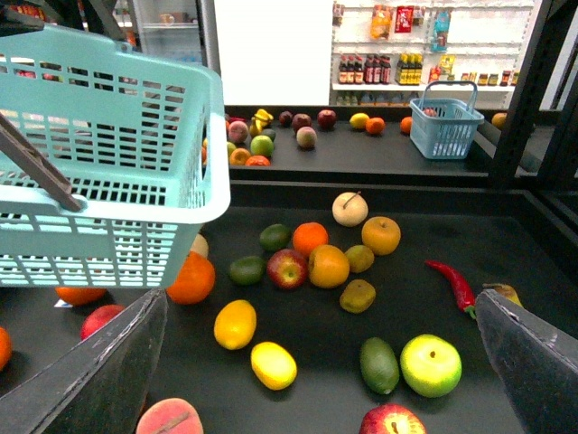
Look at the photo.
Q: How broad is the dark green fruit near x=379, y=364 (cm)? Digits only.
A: 5.7
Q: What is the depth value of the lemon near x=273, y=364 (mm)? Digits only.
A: 530
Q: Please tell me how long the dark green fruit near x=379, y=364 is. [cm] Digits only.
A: 8.0
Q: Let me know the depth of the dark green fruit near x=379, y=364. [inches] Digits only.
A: 20.6
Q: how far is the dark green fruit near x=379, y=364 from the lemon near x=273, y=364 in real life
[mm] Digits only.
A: 156
